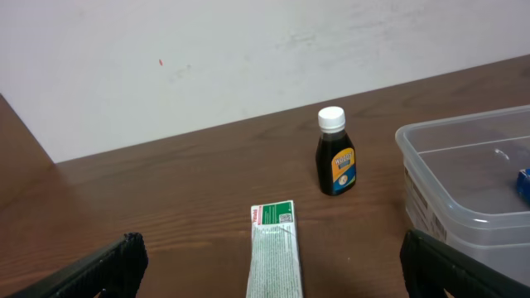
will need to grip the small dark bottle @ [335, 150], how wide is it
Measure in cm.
4.6 centimeters
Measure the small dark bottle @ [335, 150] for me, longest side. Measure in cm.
11.2 centimeters
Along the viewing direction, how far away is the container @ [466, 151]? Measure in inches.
10.9 inches
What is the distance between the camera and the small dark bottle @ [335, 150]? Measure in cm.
31.5 centimeters
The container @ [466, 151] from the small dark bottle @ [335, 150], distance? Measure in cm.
13.3 centimeters
